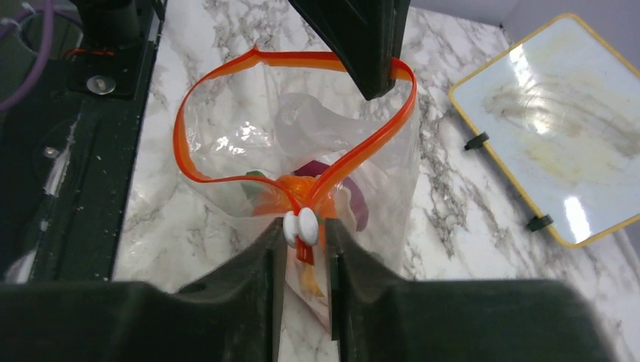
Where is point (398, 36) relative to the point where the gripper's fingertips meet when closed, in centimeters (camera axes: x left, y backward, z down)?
(-4.5, -1.5, -9.2)

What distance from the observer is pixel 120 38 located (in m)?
0.408

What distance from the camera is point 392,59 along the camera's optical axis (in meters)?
0.167

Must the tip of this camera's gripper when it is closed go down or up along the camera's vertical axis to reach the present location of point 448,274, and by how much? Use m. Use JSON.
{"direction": "down", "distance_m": 0.094}

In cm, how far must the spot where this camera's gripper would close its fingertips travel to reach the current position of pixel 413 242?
29.5

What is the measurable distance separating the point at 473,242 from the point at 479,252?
0.014m

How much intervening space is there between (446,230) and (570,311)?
0.431 metres

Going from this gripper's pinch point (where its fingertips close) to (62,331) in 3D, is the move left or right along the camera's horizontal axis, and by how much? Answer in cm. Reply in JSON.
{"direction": "left", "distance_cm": 1.8}

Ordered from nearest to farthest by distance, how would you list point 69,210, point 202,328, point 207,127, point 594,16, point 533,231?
point 202,328 → point 69,210 → point 207,127 → point 533,231 → point 594,16

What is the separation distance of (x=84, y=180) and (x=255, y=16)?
36.6 cm

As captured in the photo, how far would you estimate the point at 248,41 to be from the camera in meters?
0.504

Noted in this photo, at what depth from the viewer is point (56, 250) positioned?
0.981ft

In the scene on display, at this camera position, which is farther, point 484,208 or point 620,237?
point 620,237

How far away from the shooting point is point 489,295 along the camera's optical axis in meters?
0.033

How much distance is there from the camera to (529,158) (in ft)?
1.564

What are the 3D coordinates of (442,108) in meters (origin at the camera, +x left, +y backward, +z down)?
(-0.205, -0.558, -0.127)

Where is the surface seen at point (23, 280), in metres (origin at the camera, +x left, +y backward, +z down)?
(0.259, -0.280, 0.084)

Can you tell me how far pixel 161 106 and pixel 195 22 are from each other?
17.3cm

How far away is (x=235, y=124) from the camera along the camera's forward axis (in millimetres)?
423

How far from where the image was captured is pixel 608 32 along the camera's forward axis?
577 millimetres

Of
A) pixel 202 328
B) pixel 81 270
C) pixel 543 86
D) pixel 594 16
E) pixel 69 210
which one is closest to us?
pixel 202 328

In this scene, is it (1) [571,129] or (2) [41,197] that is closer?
(2) [41,197]

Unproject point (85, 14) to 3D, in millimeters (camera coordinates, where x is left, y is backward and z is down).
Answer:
(275, -375, -196)

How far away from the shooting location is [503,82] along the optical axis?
510 millimetres

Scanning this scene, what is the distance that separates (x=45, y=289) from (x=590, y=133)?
58.8cm

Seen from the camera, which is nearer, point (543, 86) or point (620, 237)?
point (543, 86)

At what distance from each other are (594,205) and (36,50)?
29.09 inches
